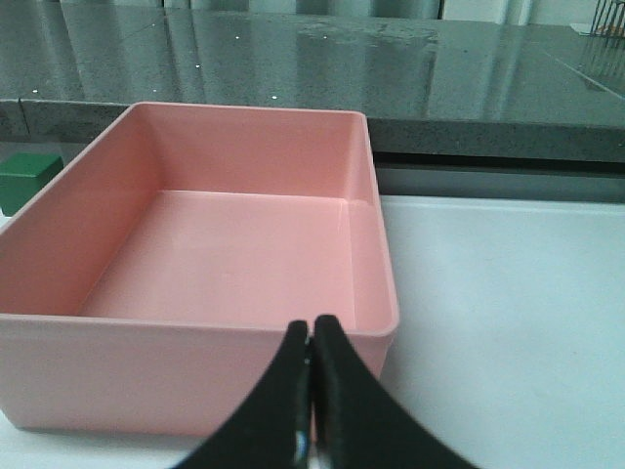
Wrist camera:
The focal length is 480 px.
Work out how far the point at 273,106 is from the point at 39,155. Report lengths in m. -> 0.250
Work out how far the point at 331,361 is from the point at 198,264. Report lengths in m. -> 0.351
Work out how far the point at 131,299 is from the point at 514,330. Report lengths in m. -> 0.302
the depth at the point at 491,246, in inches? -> 18.6
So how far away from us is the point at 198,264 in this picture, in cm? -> 42.5
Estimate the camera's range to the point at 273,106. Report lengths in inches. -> 20.4
